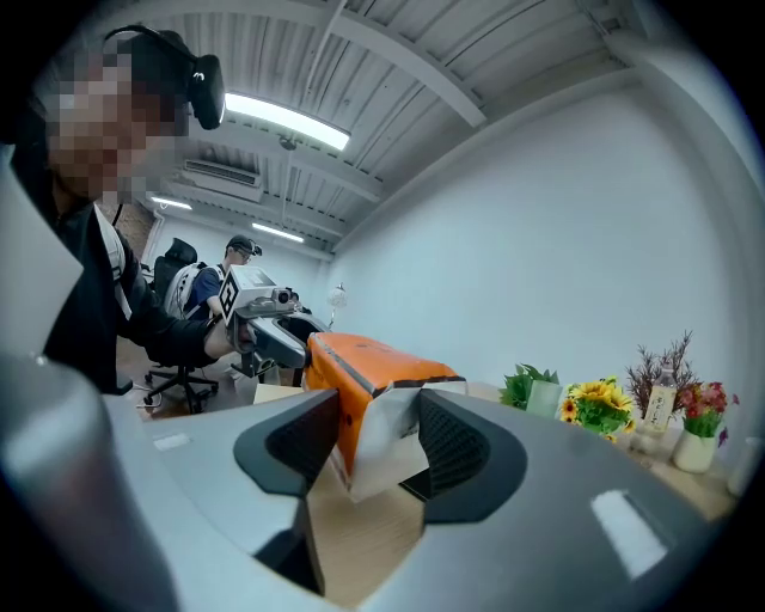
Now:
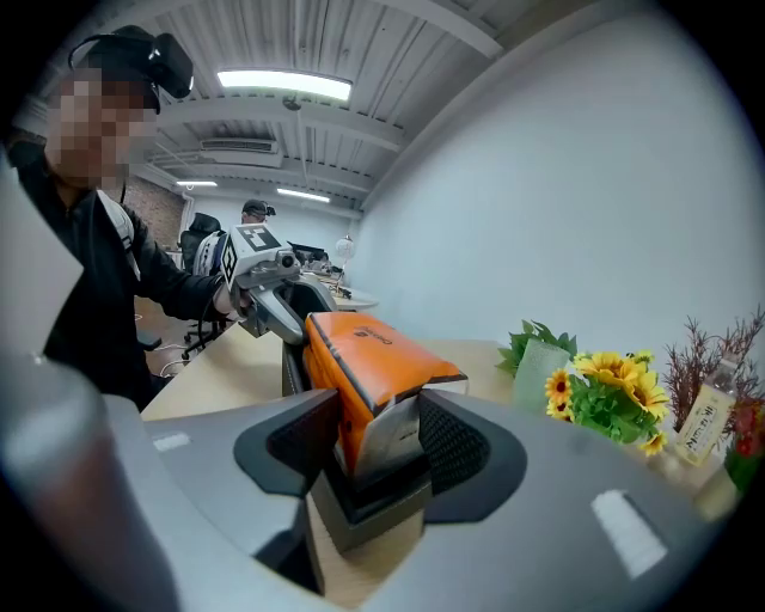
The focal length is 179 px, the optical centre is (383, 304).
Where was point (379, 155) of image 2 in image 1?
[357, 204]
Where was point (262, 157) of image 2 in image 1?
[243, 188]
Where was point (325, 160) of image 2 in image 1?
[304, 202]
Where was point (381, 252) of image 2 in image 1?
[356, 297]
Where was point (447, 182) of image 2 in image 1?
[426, 237]
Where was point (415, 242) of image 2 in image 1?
[393, 289]
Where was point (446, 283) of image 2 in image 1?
[428, 330]
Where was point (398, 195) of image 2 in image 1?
[374, 243]
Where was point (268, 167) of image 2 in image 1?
[246, 200]
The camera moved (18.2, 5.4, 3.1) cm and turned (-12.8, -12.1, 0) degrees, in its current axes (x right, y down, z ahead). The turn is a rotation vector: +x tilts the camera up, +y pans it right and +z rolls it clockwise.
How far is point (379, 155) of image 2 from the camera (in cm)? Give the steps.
Match in image 1: (357, 204)
Lens distortion: too large to triangulate
Depth by eye ≈ 265.3 cm
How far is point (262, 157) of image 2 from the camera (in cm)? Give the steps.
Match in image 1: (243, 188)
Lens distortion: too large to triangulate
Depth by eye ≈ 236.3 cm
